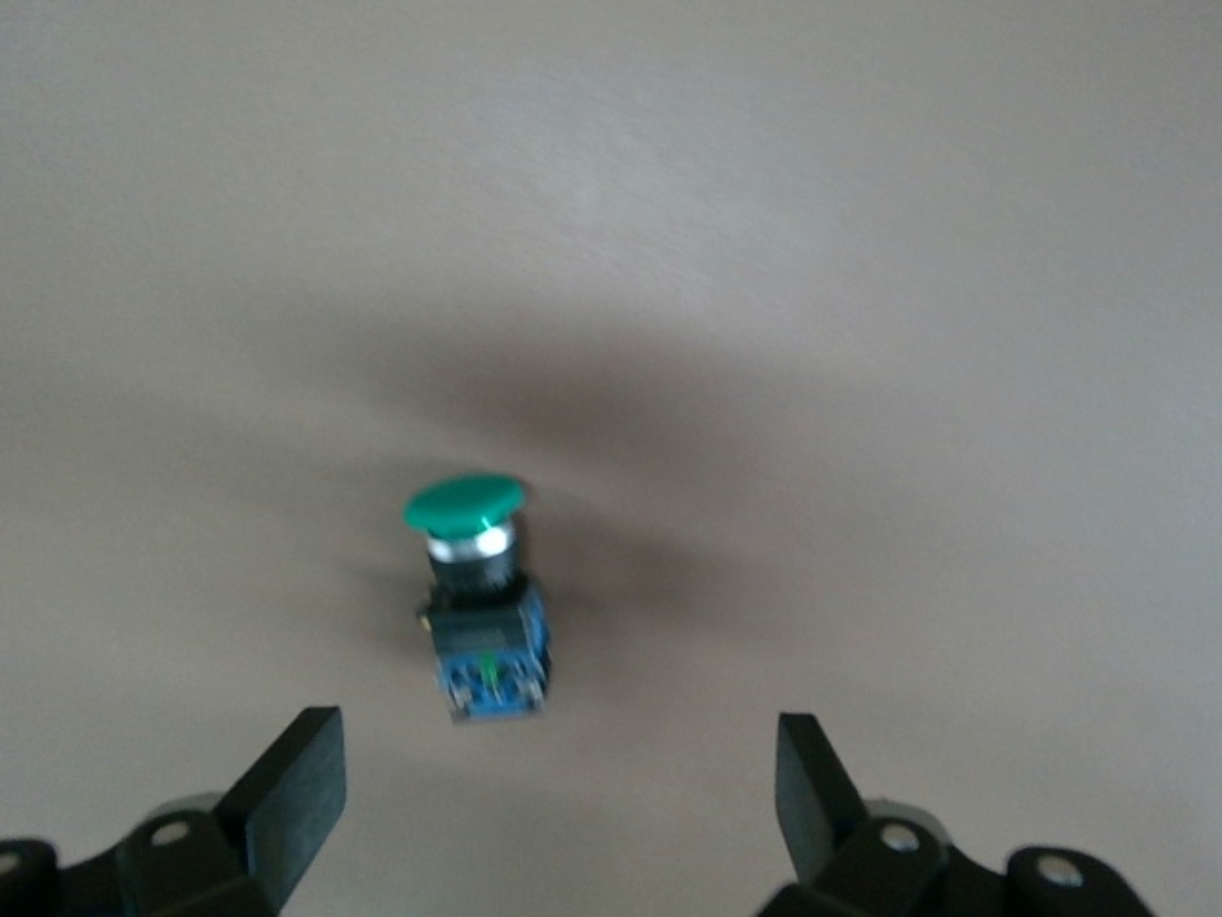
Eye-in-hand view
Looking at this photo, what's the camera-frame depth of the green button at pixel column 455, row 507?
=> 9.2 inches
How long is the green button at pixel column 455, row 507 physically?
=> 1.5 inches
